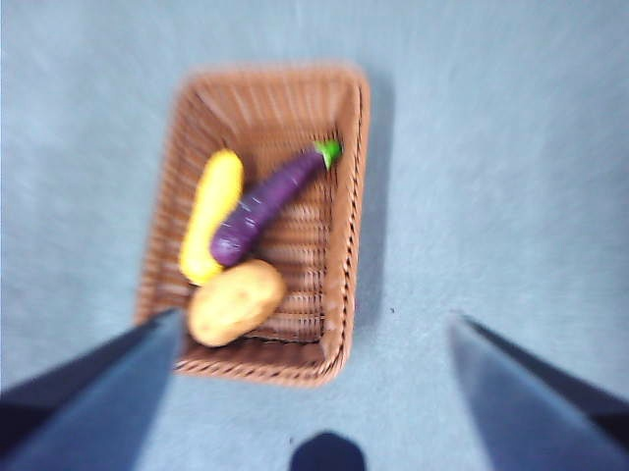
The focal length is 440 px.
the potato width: 5 centimetres
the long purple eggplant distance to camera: 38 centimetres
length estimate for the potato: 9 centimetres
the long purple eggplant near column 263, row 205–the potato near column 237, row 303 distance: 9 centimetres
